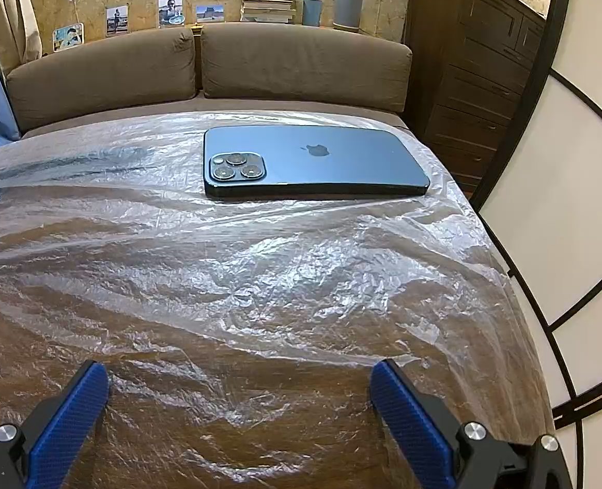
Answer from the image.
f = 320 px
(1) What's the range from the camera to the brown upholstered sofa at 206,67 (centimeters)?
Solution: About 107.0 centimetres.
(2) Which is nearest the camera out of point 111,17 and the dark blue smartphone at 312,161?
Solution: The dark blue smartphone at 312,161.
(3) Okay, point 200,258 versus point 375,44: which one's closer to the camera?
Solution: Point 200,258.
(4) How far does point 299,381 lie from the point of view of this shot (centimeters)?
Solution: About 9.6 centimetres.
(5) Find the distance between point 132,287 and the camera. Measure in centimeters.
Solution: About 10.8 centimetres.
